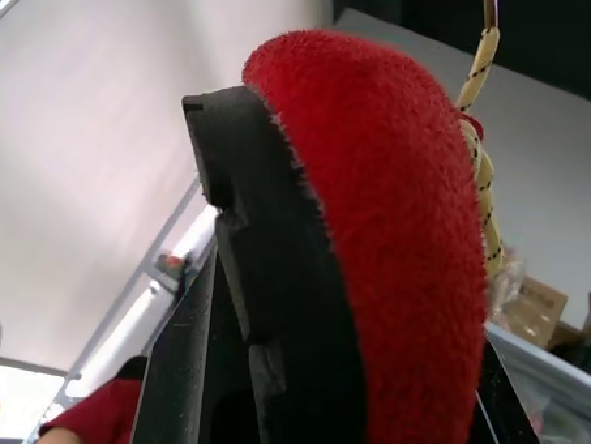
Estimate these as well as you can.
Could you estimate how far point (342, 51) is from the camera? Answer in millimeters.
64
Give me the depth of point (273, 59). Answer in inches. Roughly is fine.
3
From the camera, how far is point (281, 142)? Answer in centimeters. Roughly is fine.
6
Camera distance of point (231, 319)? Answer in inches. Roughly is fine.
3
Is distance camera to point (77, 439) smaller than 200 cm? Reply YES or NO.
YES
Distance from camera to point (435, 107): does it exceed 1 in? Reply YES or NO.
YES
